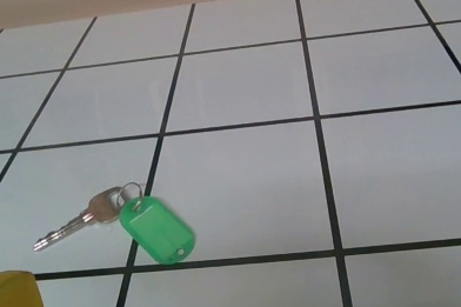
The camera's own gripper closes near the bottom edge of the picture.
### Is the green key seen at [154, 226] further left than the gripper is?
yes

### What's the along-axis gap between the gripper tips and the green key seen at [154, 226], in mm?
Projected onto the approach axis, the distance from the fingertips to the green key seen at [154, 226] comes to 121mm.

